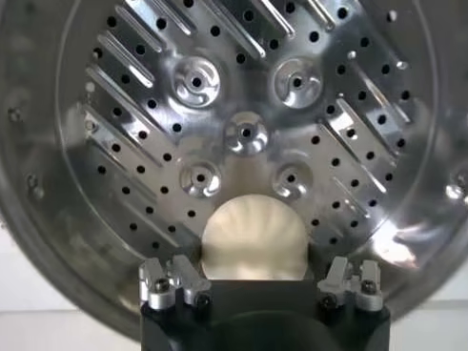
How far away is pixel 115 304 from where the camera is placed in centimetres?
20.9

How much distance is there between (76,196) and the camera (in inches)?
9.56

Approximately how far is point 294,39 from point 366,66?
0.176ft

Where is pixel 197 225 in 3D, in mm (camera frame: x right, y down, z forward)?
(-31, 42, 263)

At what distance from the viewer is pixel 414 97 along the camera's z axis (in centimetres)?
22.0

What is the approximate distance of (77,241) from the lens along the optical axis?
8.86 inches

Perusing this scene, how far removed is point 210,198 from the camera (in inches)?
10.00

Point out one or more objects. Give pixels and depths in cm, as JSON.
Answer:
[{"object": "held bun", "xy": [253, 239], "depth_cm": 25.3}]

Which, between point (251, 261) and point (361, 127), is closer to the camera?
point (361, 127)

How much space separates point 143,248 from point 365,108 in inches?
8.37

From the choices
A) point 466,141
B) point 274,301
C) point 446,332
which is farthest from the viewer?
point 446,332

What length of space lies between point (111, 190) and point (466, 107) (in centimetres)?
25.9

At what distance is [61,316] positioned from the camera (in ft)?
1.554

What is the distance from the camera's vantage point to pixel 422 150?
0.229 m

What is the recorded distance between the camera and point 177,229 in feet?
0.869

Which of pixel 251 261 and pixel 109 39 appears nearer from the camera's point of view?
pixel 109 39

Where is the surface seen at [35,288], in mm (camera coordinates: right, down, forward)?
(-298, 170, 470)

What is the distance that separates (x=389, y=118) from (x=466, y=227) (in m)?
0.088
